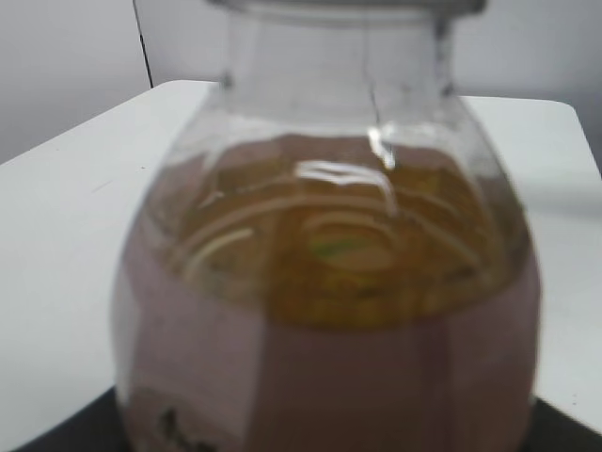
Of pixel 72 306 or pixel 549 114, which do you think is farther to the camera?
pixel 549 114

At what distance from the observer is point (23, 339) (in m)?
0.273

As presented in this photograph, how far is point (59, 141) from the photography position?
1.740ft

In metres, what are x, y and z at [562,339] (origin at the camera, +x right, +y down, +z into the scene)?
(0.144, 0.071, 0.258)

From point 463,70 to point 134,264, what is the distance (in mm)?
482

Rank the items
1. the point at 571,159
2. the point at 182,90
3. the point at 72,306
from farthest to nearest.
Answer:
the point at 182,90, the point at 571,159, the point at 72,306

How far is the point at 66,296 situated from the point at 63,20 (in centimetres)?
43.4

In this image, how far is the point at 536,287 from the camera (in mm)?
297

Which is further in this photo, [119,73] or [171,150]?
[119,73]

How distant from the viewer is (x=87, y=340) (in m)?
0.271

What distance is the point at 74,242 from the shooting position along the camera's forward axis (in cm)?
35.7

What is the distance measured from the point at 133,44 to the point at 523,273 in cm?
61.3

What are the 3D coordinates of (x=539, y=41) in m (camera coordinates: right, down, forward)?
(0.286, -0.202, 0.560)

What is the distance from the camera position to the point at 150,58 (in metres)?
0.714

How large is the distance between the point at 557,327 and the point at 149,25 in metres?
0.652

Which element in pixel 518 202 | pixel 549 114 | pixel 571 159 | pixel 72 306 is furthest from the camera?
pixel 549 114

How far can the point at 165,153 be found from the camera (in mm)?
483

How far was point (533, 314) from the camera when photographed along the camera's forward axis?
0.279m

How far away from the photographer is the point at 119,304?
29.7 cm

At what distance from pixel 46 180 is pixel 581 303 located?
45.3 centimetres

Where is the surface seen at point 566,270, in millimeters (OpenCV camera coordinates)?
(175, 39, 307)

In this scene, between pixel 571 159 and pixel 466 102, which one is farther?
pixel 466 102

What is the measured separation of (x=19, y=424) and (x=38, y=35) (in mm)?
497
